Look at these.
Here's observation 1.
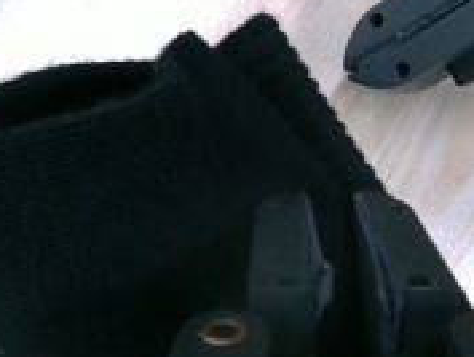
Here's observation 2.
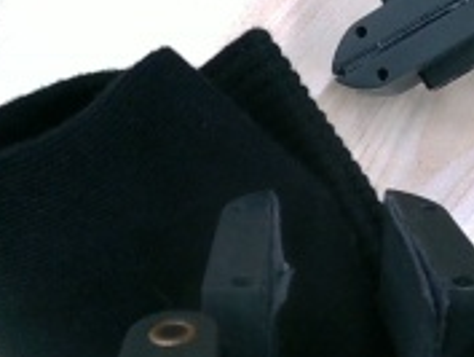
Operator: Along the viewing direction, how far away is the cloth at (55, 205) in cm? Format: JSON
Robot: {"value_cm": 9.2}
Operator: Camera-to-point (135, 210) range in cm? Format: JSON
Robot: {"value_cm": 9.4}
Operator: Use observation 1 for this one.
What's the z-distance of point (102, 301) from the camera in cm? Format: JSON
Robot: {"value_cm": 9.0}
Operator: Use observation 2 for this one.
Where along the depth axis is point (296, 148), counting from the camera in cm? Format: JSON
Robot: {"value_cm": 10.5}
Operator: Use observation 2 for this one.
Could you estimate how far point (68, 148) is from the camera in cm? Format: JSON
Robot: {"value_cm": 9.1}
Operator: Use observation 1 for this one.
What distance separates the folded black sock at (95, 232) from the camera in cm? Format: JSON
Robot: {"value_cm": 8.8}
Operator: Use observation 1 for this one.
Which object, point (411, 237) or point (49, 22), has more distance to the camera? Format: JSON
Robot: {"value": "point (49, 22)"}
